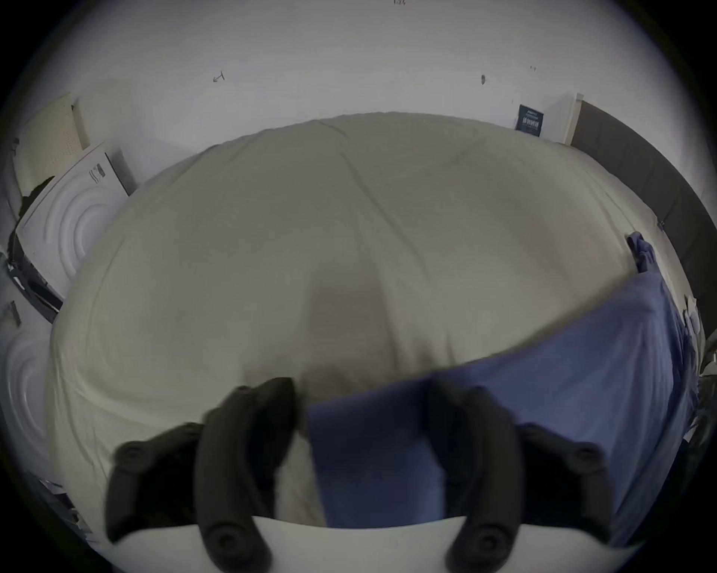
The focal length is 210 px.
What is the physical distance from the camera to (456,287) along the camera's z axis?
0.446ft

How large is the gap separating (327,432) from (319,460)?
1.9 cm

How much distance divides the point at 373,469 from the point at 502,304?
133 millimetres

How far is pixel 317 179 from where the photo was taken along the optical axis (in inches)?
9.16

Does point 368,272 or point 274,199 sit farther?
point 274,199

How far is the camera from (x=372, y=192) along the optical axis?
0.675 ft

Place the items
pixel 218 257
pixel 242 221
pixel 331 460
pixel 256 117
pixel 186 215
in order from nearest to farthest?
pixel 331 460
pixel 218 257
pixel 242 221
pixel 186 215
pixel 256 117

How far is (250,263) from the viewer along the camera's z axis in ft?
0.526

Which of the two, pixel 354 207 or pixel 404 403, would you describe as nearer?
pixel 404 403

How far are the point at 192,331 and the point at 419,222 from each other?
8.13 inches

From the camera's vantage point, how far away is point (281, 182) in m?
0.239

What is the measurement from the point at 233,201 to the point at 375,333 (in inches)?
9.56

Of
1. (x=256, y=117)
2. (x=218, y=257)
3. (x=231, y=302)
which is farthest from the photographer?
(x=256, y=117)

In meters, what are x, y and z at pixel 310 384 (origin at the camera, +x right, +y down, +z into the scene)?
(-0.027, 0.054, 0.107)

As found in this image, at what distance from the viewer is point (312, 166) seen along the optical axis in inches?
10.27

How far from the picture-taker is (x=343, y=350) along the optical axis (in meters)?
0.118

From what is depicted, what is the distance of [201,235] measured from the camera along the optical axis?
0.193 m

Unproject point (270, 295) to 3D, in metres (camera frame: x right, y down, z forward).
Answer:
(-0.062, 0.006, 0.142)

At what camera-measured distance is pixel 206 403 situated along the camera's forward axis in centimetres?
9.8

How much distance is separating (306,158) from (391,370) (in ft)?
1.034

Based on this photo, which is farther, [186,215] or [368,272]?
[186,215]

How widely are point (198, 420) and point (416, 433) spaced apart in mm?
134

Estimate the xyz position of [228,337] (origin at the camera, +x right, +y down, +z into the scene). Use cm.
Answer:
(-8.8, 3.4, 12.4)
